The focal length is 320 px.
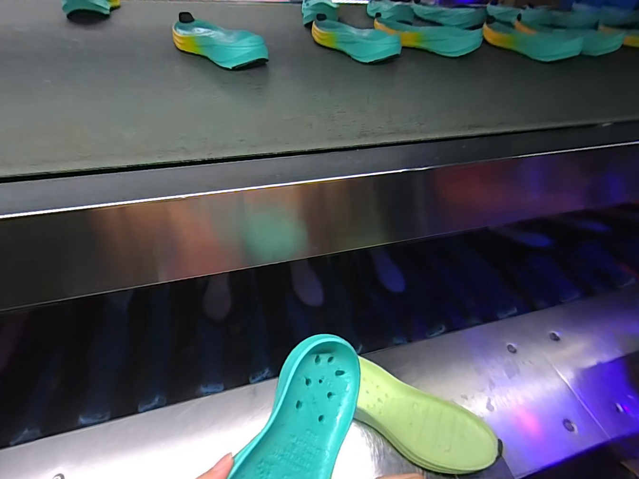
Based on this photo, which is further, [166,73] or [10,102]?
[166,73]

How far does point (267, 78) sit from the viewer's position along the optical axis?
1.439 feet

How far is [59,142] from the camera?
0.941 ft

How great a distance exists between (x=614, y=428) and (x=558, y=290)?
1.034ft

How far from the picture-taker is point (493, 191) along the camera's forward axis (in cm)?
79.1

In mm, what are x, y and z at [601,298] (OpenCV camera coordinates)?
(702, 148, 791)

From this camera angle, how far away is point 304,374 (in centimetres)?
28.9

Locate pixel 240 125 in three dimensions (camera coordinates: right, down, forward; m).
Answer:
(-0.083, -0.119, 0.331)

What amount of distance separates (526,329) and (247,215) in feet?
2.04

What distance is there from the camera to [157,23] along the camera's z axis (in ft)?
1.98

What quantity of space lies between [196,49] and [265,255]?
322mm

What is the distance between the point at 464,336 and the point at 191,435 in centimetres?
51.6

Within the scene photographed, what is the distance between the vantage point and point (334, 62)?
0.50m

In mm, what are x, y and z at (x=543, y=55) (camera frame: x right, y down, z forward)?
(407, -334, 576)

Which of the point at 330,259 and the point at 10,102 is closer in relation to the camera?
the point at 10,102

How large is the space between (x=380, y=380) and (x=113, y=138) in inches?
19.89

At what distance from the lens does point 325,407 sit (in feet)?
0.94

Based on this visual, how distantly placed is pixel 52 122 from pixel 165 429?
0.45 meters

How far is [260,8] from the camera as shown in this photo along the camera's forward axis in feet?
2.38

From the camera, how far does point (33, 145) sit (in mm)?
279

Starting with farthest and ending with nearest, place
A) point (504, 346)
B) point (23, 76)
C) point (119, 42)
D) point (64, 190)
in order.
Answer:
point (504, 346) > point (119, 42) > point (23, 76) > point (64, 190)

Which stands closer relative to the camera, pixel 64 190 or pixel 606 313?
pixel 64 190

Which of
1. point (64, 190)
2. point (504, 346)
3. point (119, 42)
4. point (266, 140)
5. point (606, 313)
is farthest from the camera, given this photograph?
point (606, 313)
